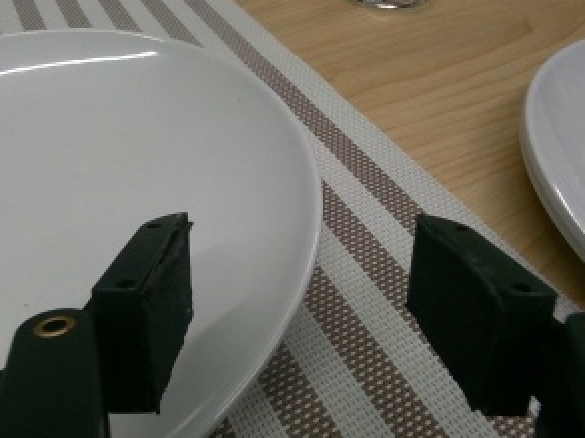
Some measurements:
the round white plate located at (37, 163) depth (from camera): 6.1 in
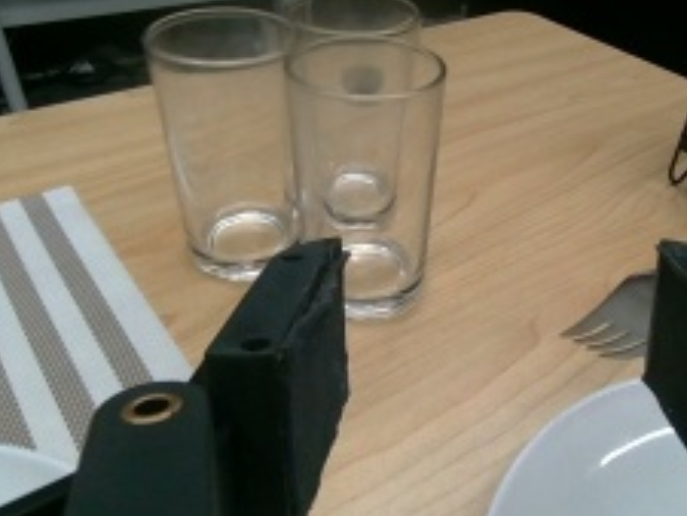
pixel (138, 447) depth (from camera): 2.6 in
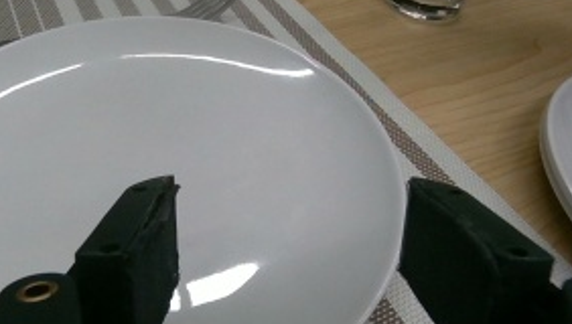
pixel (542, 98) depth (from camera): 10.8 in
